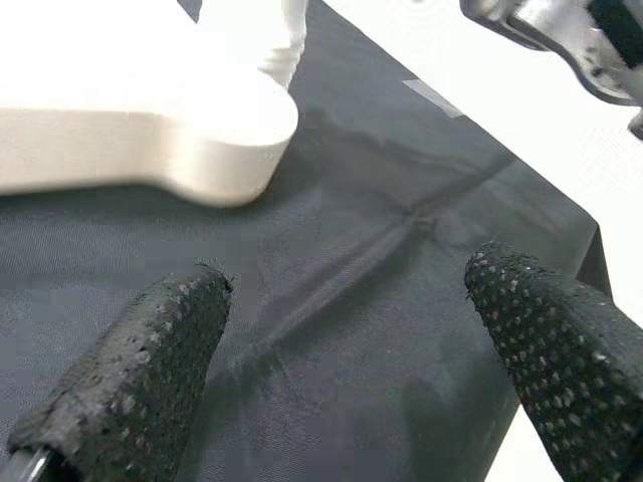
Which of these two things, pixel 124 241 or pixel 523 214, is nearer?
pixel 124 241

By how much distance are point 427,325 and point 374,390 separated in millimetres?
59

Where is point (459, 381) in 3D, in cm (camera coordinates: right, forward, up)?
(7.1, 21.6, -7.4)

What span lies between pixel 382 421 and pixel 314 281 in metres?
0.074

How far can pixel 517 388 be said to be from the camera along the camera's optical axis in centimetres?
8.1

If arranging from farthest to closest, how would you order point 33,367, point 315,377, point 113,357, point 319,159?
point 319,159, point 315,377, point 33,367, point 113,357

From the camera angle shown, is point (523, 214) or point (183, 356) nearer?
point (183, 356)

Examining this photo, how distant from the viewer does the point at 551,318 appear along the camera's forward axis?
71 mm

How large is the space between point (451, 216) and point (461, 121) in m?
0.197

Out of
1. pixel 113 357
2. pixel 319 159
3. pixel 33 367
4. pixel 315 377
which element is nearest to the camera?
pixel 113 357

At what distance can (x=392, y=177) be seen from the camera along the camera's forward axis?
0.319 m

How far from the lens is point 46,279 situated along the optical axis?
151 millimetres

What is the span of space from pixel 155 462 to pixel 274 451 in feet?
0.321

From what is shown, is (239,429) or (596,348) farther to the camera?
(239,429)

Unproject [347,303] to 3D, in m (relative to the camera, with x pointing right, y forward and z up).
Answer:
(0.012, 0.216, -0.034)

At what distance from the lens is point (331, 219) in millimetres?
252

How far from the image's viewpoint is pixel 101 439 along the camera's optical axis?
54 mm

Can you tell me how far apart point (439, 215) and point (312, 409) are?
0.639ft

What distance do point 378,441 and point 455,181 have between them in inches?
9.96

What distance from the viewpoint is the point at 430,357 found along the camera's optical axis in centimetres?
21.8

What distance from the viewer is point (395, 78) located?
0.472 m

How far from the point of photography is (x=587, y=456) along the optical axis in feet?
0.206

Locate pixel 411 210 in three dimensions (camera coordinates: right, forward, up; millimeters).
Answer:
(63, 301, 22)
